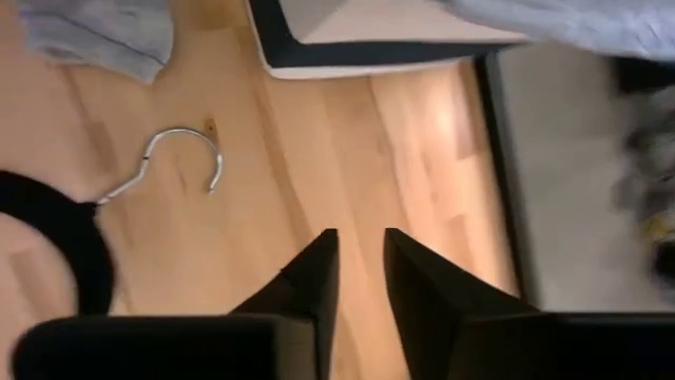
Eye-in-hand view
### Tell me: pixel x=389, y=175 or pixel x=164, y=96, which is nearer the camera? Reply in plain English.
The nearer one is pixel x=164, y=96.

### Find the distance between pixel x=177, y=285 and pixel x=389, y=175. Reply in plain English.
Roughly 19.3 centimetres in a straight line.

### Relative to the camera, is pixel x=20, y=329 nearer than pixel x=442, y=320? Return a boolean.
false

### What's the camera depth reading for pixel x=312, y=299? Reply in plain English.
Maybe 6.4 centimetres.

